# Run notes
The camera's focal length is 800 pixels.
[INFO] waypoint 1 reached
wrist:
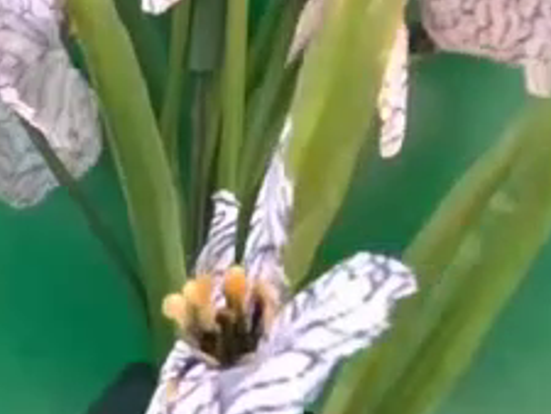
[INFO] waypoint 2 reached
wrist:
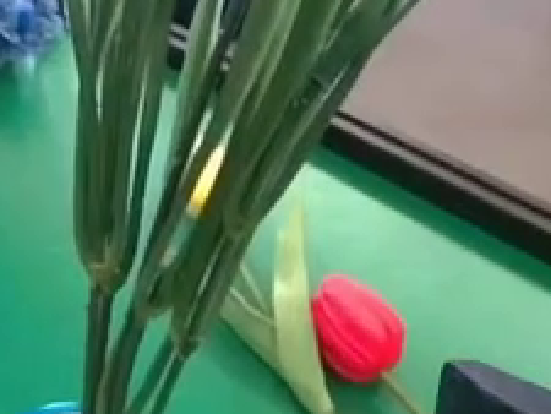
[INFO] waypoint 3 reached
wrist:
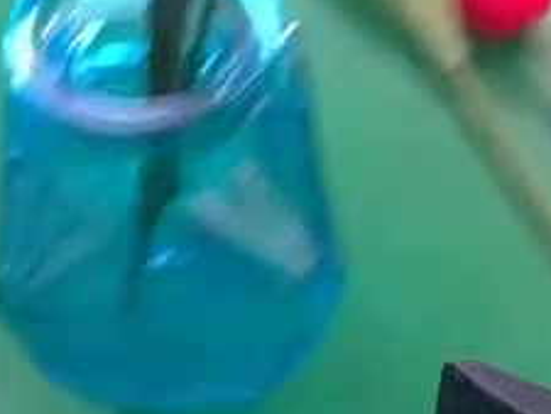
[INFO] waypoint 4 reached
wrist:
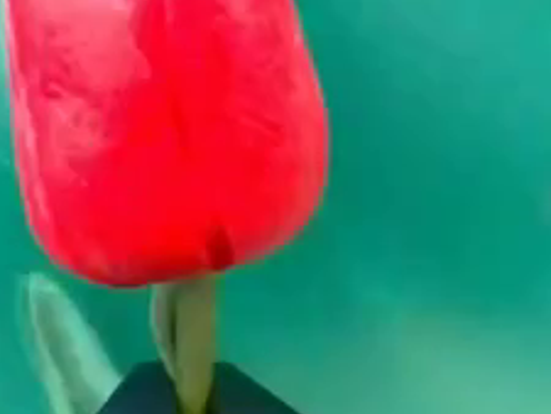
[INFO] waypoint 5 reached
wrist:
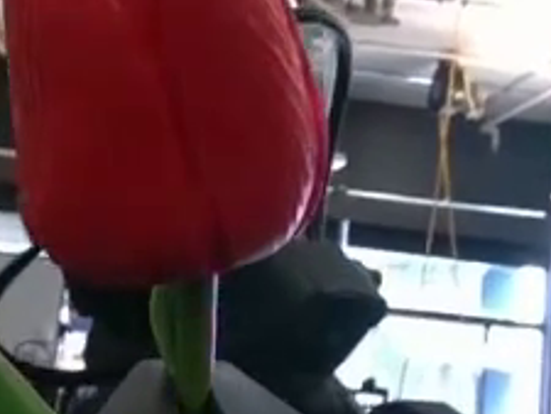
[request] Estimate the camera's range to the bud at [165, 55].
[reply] about 8.6 centimetres
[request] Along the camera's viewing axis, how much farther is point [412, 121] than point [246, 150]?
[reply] about 509.1 centimetres
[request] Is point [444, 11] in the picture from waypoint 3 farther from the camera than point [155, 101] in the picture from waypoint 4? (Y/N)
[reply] Y
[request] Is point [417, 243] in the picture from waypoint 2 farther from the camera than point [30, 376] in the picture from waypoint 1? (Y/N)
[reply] Y
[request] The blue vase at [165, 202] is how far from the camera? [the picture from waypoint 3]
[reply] about 13.9 centimetres
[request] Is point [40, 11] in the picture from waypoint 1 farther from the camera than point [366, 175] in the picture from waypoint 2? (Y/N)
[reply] N
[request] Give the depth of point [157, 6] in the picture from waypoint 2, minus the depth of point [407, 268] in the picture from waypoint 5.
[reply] -486.6 centimetres
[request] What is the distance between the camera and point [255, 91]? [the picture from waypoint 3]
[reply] about 13.1 centimetres
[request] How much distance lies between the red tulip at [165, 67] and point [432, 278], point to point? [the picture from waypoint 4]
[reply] about 7.3 centimetres
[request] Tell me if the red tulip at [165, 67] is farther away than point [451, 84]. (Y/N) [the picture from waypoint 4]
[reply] N
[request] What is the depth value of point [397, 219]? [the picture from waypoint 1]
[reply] about 12.2 centimetres
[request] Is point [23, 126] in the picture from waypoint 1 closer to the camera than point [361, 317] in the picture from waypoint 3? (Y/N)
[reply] Y
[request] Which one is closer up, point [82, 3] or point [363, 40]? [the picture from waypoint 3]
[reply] point [82, 3]
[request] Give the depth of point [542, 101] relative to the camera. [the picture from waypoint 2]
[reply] about 213.9 centimetres
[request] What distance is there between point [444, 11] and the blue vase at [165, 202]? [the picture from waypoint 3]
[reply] about 19.2 centimetres
